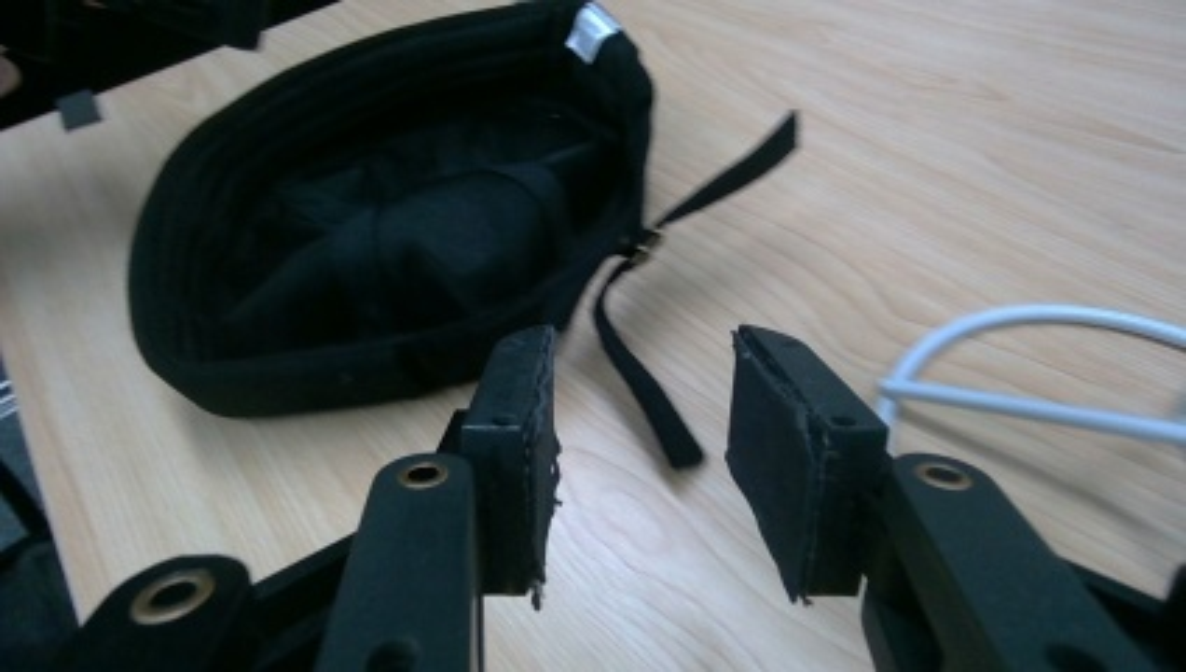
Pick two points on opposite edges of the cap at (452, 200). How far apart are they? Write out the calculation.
Actual span ≈ 19.2 cm
Edge pixels: (129, 282), (647, 152)
Apparent span = √((647 - 129)² + (282 - 152)²) = 534 px
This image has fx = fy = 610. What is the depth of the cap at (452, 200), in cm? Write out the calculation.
Depth = focal length · actual span / apparent span = 610 · 19.2 / 534 = 21.9 cm
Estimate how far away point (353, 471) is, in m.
0.191
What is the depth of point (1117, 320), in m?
0.196
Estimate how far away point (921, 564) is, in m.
0.060
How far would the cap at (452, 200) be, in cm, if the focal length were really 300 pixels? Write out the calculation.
Depth = focal length · actual span / apparent span = 300 · 19.2 / 534 = 10.8 cm
